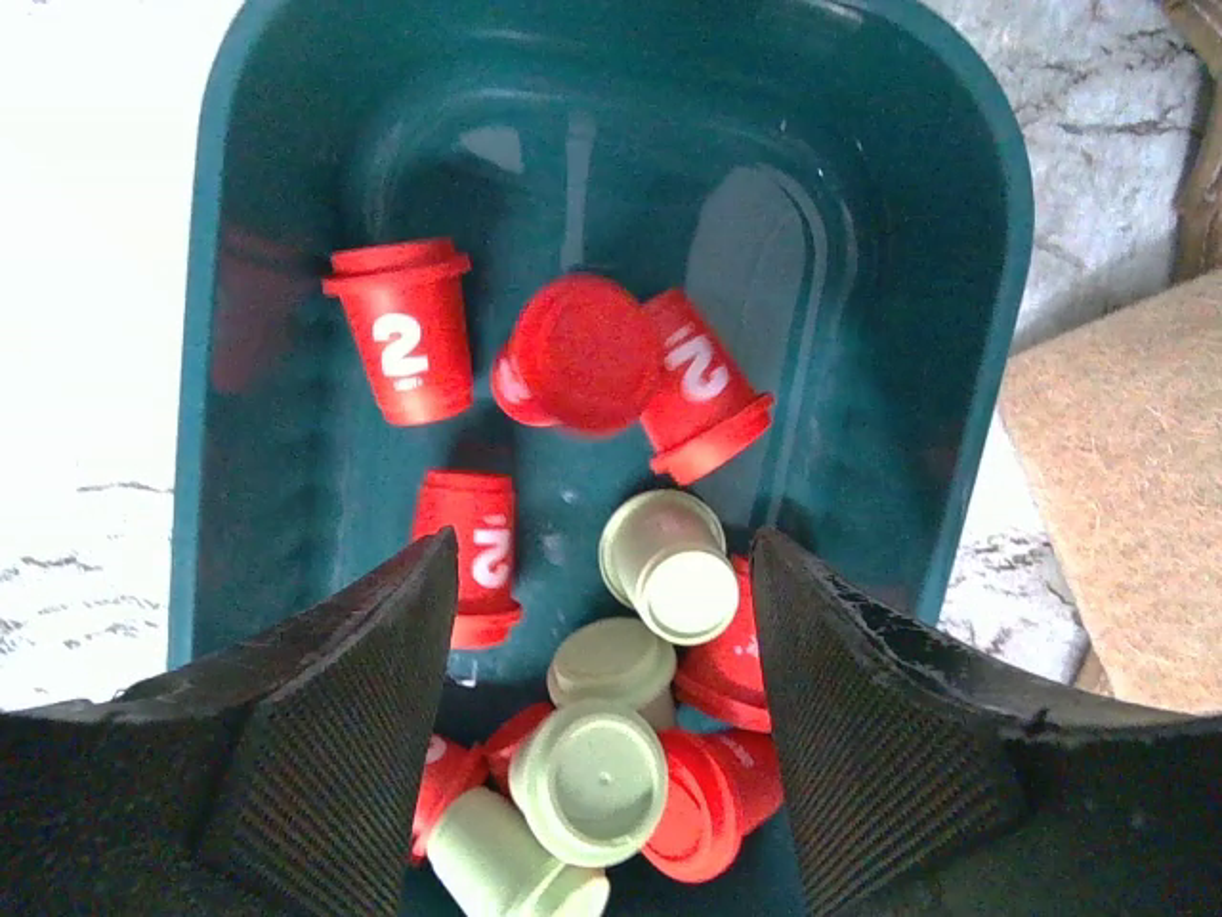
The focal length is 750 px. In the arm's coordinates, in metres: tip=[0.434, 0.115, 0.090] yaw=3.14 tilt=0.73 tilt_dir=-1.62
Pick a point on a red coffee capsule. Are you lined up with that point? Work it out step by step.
Red coffee capsule: at (707, 411)
Spot straight below the gripper: (587, 488)
Gap right in the picture ≈ 0.030 m
Gap up in the picture ≈ 0.025 m
Picture right, in the arm's axes = (cos(yaw), sin(yaw)) = (cos(3.14), sin(3.14)) = (-1.000, 0.002)
Picture up, in the arm's axes = (-sin(yaw), cos(yaw)) = (-0.002, -1.000)
Move = gap right · picture right + gap up · picture up = 0.030 · (-1.000, 0.002) + 0.025 · (-0.002, -1.000) = (-0.030, -0.025) m
Target = tip + move = (0.434, 0.115) + (-0.030, -0.025) = (0.404, 0.090) m
Length of the move = √((-0.030)² + (-0.025)²) = 0.039 m
Lined up (within 0.02 m)? 0.039 ≥ 0.02, so no
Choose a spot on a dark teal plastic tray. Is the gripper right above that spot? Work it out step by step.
Dark teal plastic tray: at (808, 163)
Spot straight below the gripper: (587, 488)
Gap right in the picture ≈ 0.060 m
Gap up in the picture ≈ 0.089 m
Picture right, in the arm's axes = (cos(yaw), sin(yaw)) = (cos(3.14), sin(3.14)) = (-1.000, 0.002)
Picture up, in the arm's axes = (-sin(yaw), cos(yaw)) = (-0.002, -1.000)
Move = gap right · picture right + gap up · picture up = 0.060 · (-1.000, 0.002) + 0.089 · (-0.002, -1.000) = (-0.060, -0.089) m
Target = tip + move = (0.434, 0.115) + (-0.060, -0.089) = (0.374, 0.026) m
Length of the move = √((-0.060)² + (-0.089)²) = 0.107 m
Lined up (within 0.02 m)? 0.107 ≥ 0.02, so no
